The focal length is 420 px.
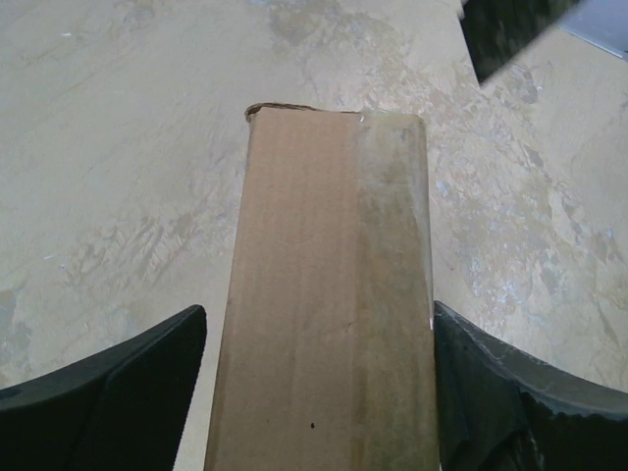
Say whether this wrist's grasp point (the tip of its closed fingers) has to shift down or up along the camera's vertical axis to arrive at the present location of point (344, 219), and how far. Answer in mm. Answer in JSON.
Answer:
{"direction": "up", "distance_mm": 31}

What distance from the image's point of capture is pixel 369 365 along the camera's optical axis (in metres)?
0.114

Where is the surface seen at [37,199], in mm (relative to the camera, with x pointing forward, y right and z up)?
(323, -205, 27)

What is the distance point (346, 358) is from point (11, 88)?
0.384 metres

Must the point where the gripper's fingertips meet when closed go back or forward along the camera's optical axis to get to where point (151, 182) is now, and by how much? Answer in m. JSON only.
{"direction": "forward", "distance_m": 0.186}

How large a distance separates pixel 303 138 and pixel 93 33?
0.342m

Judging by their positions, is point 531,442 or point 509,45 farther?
point 509,45

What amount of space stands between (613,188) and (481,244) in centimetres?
14.7

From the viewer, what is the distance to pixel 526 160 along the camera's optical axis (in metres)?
0.367

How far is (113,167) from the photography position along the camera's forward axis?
0.337 metres

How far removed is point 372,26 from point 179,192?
0.249 metres

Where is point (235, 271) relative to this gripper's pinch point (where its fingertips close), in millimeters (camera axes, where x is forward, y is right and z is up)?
(-24, -24, 15)

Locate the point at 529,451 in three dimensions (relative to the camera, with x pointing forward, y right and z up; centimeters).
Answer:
(6.9, 3.7, -3.7)

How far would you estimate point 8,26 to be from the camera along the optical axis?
381 millimetres

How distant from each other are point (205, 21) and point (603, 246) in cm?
40.9

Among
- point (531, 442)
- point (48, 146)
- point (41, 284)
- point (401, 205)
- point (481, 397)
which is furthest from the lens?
point (48, 146)

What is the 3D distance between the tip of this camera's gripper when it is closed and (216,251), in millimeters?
184

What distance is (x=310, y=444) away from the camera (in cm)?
10.8

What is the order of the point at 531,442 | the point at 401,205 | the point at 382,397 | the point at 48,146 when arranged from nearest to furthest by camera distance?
1. the point at 531,442
2. the point at 382,397
3. the point at 401,205
4. the point at 48,146

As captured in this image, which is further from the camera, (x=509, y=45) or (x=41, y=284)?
(x=41, y=284)

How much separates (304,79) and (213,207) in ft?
0.481

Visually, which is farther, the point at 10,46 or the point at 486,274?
the point at 10,46

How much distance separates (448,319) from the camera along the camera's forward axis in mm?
119

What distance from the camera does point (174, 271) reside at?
1.016 feet

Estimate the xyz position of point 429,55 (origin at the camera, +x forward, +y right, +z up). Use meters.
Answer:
(0.404, 0.112, 0.175)

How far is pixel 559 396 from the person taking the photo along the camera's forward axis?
0.066 m

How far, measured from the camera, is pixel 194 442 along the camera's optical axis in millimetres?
270
